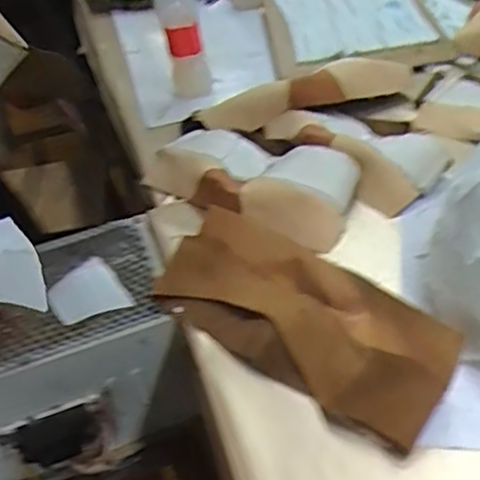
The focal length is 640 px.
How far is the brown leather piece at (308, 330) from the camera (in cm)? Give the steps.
Endpoints: (174, 252), (439, 401)
Actual size ≈ 28.8 cm
Size in pixels = √((439 - 174)² + (401 - 252)²) = 304 px
Distance = focal length × actual size / size in pixels = 640 × 28.8 / 304 = 60.6 cm
